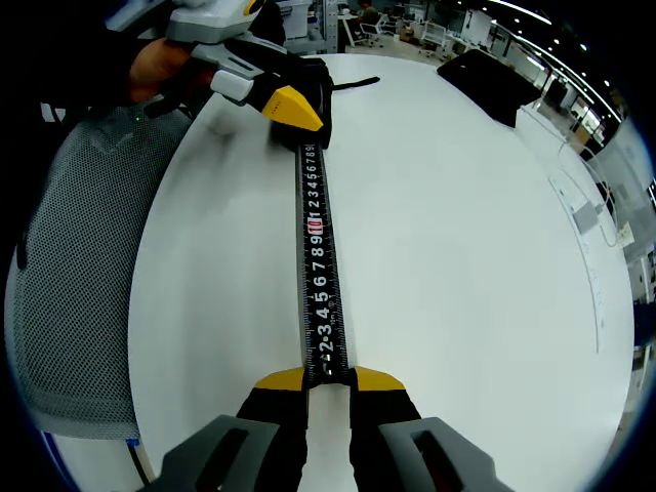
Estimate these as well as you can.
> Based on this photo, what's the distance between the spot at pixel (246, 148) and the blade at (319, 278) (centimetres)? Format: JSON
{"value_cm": 17.7}
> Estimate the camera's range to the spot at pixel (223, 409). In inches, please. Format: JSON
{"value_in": 4.5}
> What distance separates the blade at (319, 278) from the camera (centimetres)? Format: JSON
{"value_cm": 12.8}
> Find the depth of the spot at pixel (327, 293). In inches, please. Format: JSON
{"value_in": 4.9}
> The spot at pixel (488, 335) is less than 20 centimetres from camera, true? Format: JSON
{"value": true}
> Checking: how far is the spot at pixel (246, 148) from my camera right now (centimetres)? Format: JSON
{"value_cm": 20.4}
